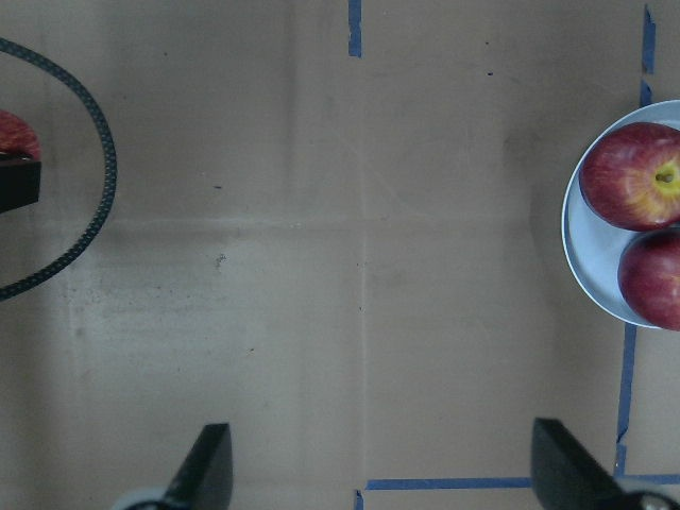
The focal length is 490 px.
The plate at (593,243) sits 15.9 in from the camera.
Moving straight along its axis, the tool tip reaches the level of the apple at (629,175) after 7.3 in.
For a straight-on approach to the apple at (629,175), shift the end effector 7.3 in right and 3.8 in up.
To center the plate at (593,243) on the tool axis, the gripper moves 7.6 in right and 1.8 in up.
